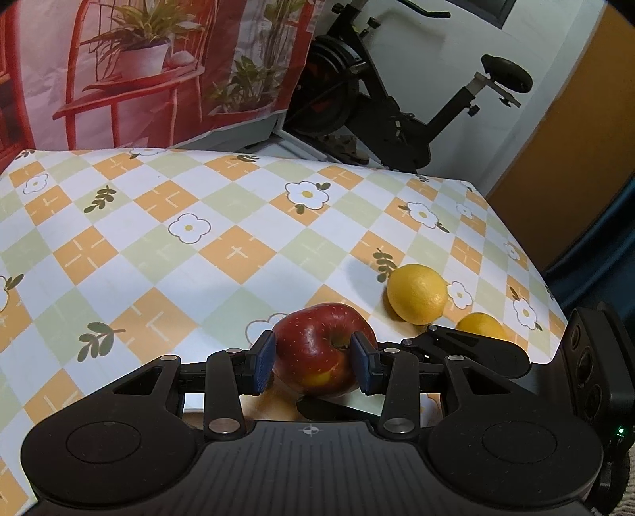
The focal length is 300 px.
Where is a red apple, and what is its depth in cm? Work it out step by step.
Position in the image: (314, 335)
Opposite edges: (324, 303), (325, 395)
Apparent size = √((325 - 324)² + (395 - 303)²) = 92 px
Physical size ≈ 5.1 cm
Depth = focal length · physical size / apparent size = 300 · 5.1 / 92 = 16.6 cm
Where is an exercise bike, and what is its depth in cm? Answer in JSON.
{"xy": [327, 101], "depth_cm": 114.9}
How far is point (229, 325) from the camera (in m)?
0.234
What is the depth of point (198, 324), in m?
0.226
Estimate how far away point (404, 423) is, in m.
0.061
